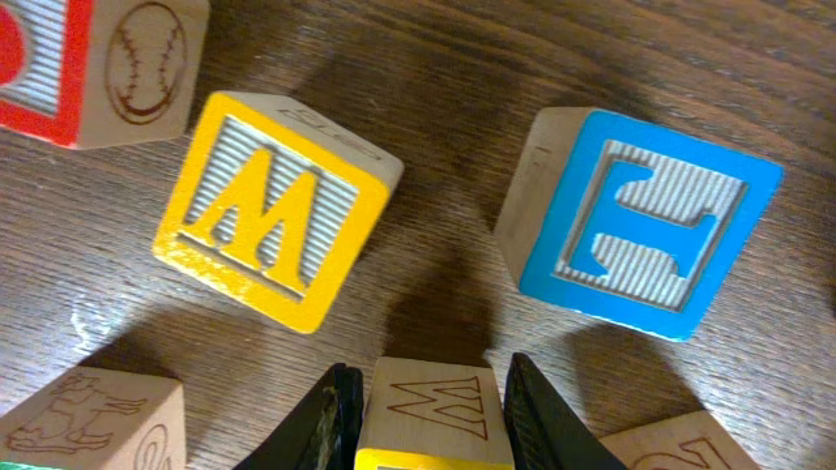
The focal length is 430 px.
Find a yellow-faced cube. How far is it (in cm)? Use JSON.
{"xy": [285, 184], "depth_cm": 6.6}
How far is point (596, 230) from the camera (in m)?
0.065
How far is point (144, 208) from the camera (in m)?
0.100
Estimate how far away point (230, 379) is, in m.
0.112
